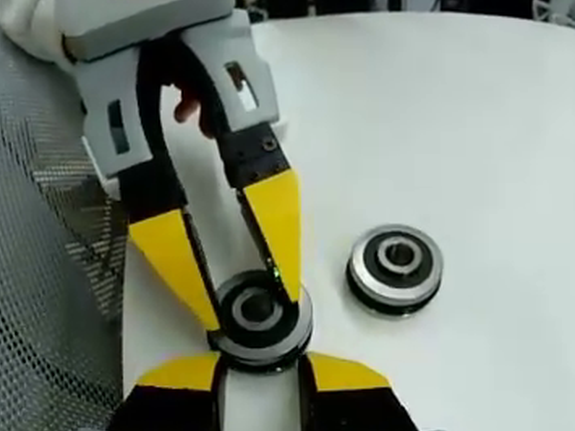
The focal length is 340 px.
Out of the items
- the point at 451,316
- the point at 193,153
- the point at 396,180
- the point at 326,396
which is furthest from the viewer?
the point at 193,153

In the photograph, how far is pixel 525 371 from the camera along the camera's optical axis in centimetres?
11.3

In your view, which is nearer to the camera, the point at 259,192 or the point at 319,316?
the point at 259,192

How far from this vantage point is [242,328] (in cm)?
12.2

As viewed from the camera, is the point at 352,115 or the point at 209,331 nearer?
the point at 209,331

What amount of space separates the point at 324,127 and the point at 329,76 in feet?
0.33

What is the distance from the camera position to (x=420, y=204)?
0.623 ft

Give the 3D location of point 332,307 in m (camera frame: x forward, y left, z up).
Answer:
(0.149, -0.020, -0.041)

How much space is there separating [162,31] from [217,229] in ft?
0.35

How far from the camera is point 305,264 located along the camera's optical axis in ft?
0.55

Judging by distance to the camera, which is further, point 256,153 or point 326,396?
point 256,153

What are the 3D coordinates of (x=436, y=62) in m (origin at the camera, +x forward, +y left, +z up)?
(0.353, -0.182, 0.178)

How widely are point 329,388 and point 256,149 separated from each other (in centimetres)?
8.5

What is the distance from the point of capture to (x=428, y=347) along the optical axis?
0.429 feet

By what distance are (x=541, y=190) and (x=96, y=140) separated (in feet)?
0.87

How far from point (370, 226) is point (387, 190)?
32 mm

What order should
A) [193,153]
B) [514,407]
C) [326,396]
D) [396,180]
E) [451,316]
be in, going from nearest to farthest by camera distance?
[326,396]
[514,407]
[451,316]
[396,180]
[193,153]

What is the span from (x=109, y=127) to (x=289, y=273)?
0.09 meters

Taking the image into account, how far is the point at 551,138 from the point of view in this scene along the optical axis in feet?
0.77

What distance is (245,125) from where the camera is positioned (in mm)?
126

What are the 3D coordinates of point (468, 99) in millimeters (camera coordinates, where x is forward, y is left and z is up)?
(282, -176, 106)

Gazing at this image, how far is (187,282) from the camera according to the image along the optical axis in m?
0.11

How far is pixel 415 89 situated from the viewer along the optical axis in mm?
296
